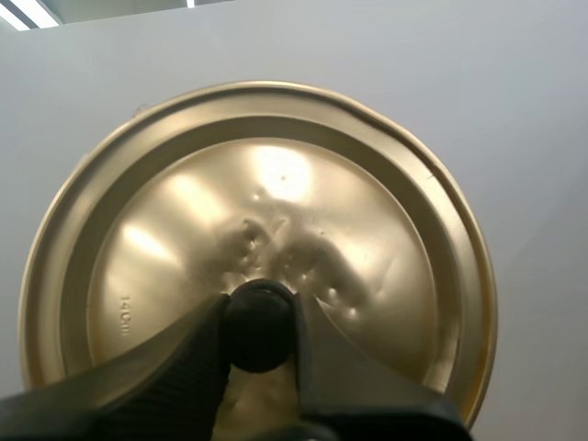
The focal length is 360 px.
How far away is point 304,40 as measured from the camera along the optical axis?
1.195 ft

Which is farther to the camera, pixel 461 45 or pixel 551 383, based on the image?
pixel 551 383

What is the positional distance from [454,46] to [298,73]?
0.642 feet

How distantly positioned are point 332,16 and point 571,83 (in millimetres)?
347

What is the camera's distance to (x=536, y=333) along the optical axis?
532 millimetres

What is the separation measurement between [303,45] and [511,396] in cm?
57.8

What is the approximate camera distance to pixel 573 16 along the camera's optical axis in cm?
45.5

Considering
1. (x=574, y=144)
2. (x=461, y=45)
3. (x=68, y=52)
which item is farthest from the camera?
(x=574, y=144)

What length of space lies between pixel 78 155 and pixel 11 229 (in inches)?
3.50

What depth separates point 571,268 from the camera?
1.740ft

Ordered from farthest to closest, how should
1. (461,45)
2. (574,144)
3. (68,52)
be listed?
(574,144) > (461,45) > (68,52)

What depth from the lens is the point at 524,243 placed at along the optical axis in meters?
0.501

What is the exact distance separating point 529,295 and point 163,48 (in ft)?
1.863

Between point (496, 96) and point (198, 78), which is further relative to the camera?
point (496, 96)

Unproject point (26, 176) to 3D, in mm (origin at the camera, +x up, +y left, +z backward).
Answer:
(38, 244, -315)

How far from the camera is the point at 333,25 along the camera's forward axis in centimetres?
37.0

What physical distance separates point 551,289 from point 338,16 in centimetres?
48.7

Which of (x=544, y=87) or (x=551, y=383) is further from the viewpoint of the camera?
(x=551, y=383)

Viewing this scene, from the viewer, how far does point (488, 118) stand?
0.452m

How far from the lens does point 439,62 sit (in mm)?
415

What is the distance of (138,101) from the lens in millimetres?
329

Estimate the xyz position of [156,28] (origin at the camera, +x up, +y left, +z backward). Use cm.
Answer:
(17.6, 13.2, -32.5)

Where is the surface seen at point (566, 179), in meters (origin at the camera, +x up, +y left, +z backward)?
(0.057, -0.378, -0.502)
